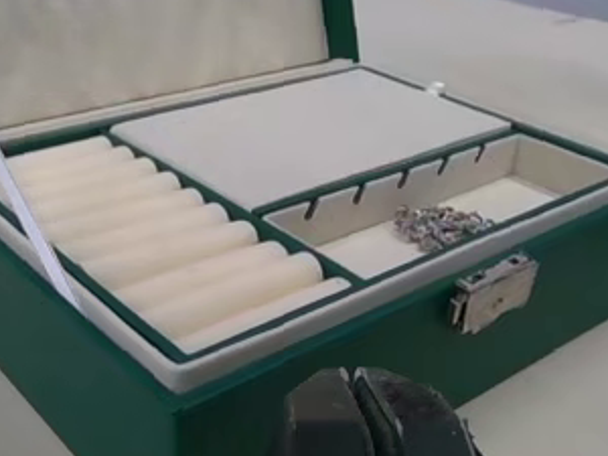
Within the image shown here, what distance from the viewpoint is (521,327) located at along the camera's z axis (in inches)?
10.75

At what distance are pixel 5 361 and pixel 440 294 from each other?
14.7 cm

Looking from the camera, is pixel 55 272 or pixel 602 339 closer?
pixel 55 272

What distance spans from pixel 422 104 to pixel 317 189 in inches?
4.13

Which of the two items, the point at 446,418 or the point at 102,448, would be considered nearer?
the point at 446,418

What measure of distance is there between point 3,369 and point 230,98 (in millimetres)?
153

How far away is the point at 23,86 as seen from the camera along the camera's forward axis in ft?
1.059

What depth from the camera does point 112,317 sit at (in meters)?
0.198

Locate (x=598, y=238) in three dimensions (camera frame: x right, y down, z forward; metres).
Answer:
(0.104, 0.004, 0.285)

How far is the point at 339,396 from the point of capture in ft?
0.263

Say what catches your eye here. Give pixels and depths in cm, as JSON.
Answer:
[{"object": "metal clasp", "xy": [495, 292], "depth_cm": 24.0}]

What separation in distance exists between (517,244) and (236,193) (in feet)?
0.307

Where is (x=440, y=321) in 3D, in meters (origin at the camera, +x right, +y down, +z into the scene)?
(0.040, 0.027, 0.234)

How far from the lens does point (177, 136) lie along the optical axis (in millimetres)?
313

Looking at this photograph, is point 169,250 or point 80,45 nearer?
point 169,250

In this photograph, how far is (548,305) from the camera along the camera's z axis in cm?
27.9

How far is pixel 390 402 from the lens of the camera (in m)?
0.078

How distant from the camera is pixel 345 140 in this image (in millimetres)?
320
